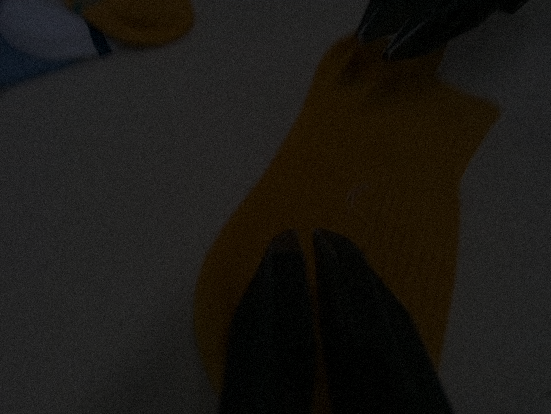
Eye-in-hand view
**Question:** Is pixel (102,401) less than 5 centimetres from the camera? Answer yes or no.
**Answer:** No

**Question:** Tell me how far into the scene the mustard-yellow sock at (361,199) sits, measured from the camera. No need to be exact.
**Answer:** Around 13 centimetres

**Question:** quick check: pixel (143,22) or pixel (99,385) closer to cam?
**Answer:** Pixel (99,385)

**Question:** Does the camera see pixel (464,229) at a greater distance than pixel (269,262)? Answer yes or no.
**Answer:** Yes

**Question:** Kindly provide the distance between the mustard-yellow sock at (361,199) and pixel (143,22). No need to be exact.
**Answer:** Around 17 centimetres

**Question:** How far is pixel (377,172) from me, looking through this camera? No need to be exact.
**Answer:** Around 14 centimetres

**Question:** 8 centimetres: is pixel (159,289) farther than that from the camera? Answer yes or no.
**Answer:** Yes

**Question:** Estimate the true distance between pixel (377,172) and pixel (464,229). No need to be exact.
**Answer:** Around 4 centimetres

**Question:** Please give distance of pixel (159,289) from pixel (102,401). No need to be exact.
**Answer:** Around 3 centimetres

